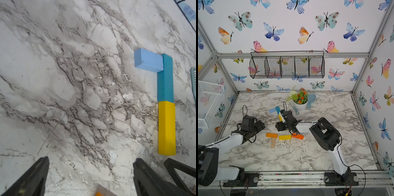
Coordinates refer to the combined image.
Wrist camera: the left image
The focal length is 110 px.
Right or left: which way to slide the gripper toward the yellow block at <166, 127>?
right

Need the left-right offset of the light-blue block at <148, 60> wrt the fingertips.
right 10.4cm

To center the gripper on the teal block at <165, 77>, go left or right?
right

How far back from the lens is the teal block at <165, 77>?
around 21.1cm

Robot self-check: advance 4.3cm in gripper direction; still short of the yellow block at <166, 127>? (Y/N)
Y

